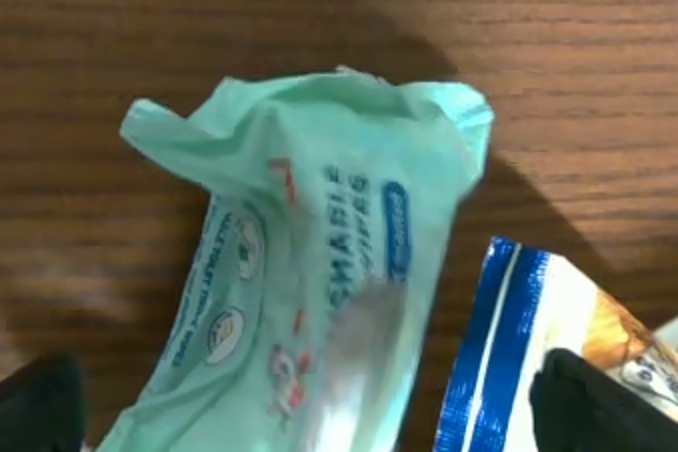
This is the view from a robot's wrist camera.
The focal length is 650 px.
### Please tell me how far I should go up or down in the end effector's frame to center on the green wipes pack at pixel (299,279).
up 1.1 cm

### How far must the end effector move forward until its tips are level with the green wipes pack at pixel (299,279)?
1.1 cm

